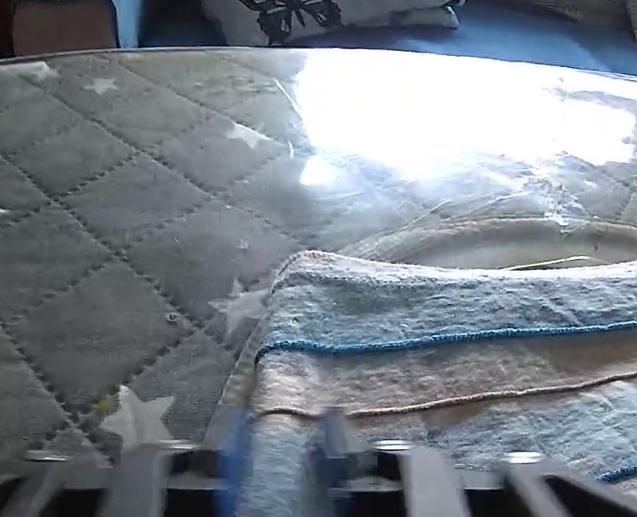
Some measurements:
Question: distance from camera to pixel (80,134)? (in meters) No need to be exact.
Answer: About 0.30 meters.

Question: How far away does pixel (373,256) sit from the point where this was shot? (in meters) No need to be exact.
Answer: About 0.24 meters.

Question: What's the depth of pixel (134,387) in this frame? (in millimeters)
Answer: About 185 millimeters.

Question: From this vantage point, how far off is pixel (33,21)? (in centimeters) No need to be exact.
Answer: About 90 centimeters.

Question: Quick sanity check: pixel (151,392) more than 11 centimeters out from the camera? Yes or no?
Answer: Yes.

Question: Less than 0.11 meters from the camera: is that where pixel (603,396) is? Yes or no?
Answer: No.

